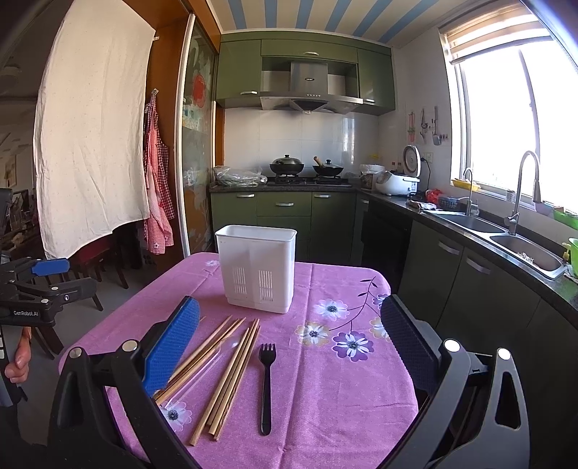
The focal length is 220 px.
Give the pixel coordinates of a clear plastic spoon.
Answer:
[202, 368]

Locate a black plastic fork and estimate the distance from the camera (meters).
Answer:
(266, 386), 0.260 meters

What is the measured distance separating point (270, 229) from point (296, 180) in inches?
67.64

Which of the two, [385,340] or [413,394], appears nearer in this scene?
[413,394]

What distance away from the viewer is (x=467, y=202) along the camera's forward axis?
1013 mm

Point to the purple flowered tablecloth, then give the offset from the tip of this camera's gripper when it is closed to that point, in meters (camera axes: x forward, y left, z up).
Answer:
(325, 379), offset (0.144, -0.055, -0.169)

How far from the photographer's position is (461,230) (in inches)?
27.43

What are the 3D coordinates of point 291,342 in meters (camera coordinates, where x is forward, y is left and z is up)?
(0.349, -0.007, -0.178)

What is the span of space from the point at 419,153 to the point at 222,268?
192.5cm

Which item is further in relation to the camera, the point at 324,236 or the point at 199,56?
the point at 324,236

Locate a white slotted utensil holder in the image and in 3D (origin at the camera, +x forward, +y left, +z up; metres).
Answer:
[258,267], at (0.394, 0.050, -0.053)

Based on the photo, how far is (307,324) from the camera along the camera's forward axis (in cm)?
39.3

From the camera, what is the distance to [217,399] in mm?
229

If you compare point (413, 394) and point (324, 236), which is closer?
point (413, 394)

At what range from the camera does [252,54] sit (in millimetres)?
1544

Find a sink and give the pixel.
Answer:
(520, 249)

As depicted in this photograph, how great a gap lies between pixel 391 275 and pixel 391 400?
1134mm

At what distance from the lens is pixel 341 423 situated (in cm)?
19.9

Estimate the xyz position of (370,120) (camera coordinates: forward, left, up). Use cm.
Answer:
(215.0, -94.6, 133.8)

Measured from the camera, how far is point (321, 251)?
2.057 meters

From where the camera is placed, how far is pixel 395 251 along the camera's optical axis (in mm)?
1191

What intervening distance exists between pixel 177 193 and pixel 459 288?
153.9cm
